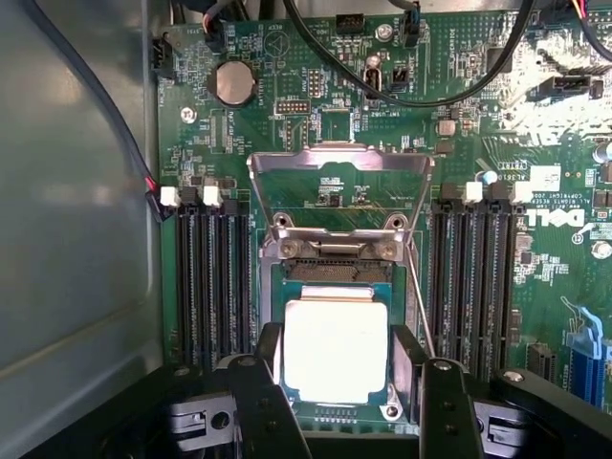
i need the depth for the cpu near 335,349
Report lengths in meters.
about 0.141m

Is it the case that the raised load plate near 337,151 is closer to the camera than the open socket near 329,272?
yes

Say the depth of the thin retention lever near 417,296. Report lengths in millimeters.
about 181mm

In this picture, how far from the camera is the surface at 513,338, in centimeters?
about 18.0cm

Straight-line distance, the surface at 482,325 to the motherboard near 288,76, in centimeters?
about 15.1cm

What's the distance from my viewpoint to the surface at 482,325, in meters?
about 0.178m

